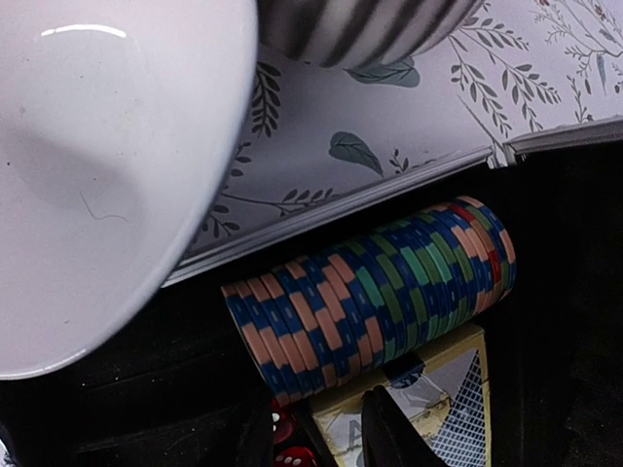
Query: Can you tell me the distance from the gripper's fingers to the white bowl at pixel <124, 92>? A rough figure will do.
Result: 11cm
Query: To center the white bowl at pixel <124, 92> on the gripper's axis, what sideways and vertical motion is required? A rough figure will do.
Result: 6cm left and 9cm up
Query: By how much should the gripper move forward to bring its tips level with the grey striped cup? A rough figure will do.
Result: 2cm
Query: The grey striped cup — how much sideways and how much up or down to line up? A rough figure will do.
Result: 0cm right and 10cm up
